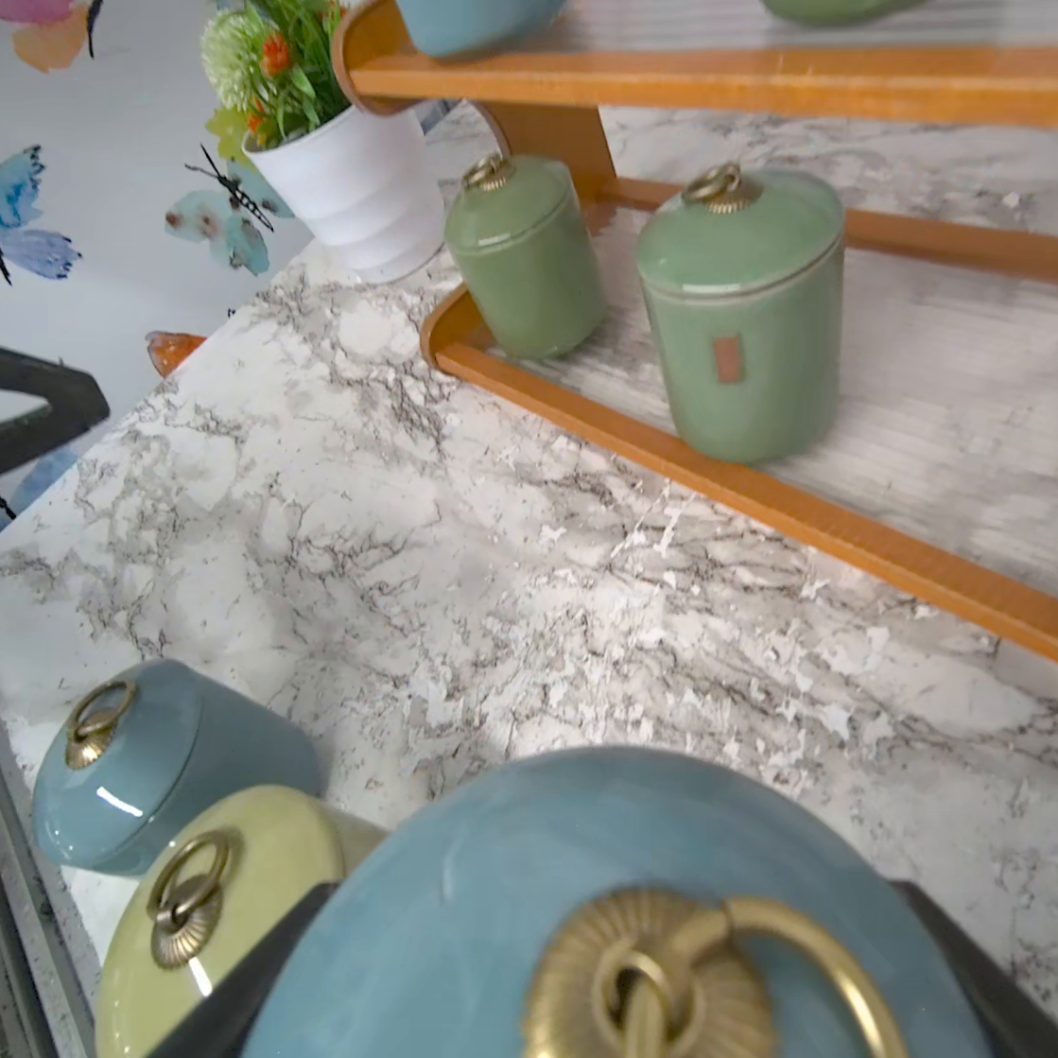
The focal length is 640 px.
To put the yellow-green canister at (739, 250) at the blue canister at (166, 742), which way in the frame must it move? Answer with up or down.

down

The blue canister at (166, 742) stays put; if you carried the yellow-green canister at (739, 250) there, would you move it right or left across the image?

left

Does the width of the yellow-green canister at (739, 250) exceed 3 cm? Return a boolean.

true

